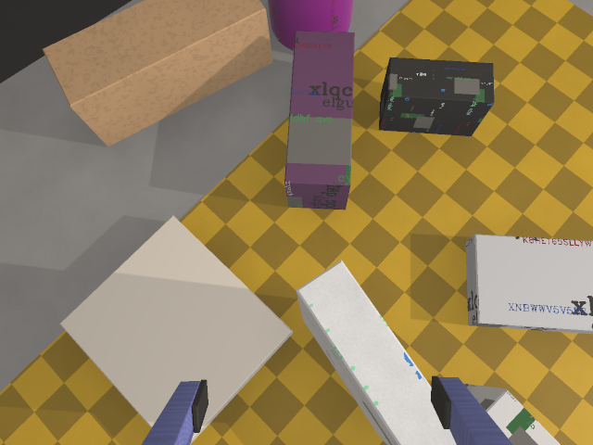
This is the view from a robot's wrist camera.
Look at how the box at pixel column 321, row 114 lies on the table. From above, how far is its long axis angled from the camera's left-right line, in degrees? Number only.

87

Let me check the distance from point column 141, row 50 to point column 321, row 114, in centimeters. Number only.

13

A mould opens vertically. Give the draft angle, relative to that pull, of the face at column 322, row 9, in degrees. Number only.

0

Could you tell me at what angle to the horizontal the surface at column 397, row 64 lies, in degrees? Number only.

0

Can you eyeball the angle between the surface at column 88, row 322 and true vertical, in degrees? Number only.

90

